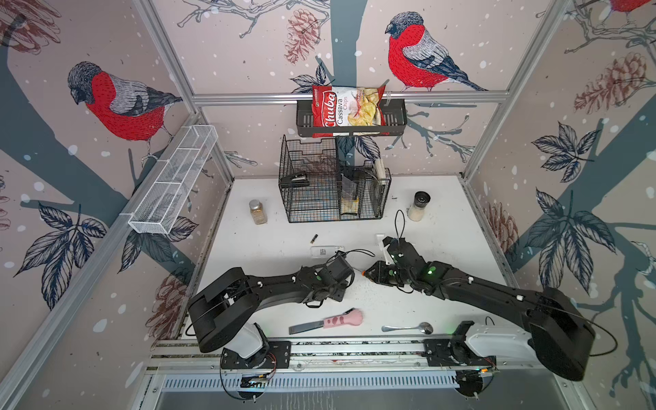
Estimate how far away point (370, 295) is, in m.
0.87
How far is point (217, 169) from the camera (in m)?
1.19
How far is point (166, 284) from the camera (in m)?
0.82
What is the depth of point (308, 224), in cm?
105.8
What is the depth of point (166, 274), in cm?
83.4
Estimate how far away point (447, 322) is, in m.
0.81
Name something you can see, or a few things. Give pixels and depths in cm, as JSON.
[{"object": "black stapler in basket", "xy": [293, 180], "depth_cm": 91.1}, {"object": "black lid shaker jar", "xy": [417, 212], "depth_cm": 103.7}, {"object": "black wire basket", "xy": [310, 182], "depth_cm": 89.5}, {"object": "pink handled knife", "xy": [353, 316], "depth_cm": 80.1}, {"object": "brown spice jar", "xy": [257, 209], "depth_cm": 99.2}]
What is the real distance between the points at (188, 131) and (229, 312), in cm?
71.5
